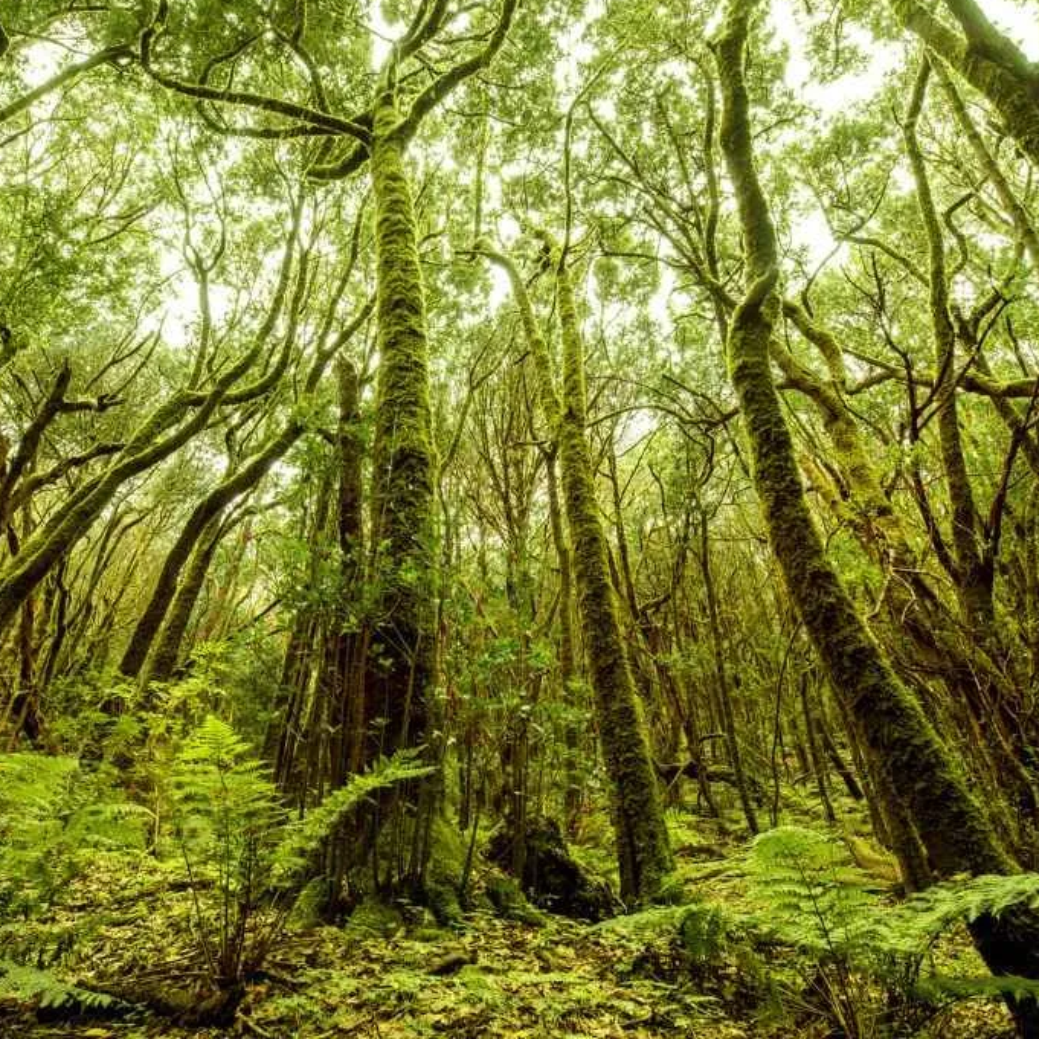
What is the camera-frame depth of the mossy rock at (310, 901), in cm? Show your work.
Edge pixels: (321, 877), (308, 926)
True size across the line of sight ~ 28.7 cm
Size in pixels = sqrt((321 - 308)**2 + (926 - 877)**2) = 51 px
Focal length ~ 660 px
Depth = focal length * true size / size in pixels = 660 * 28.7 / 51 = 371.4 cm
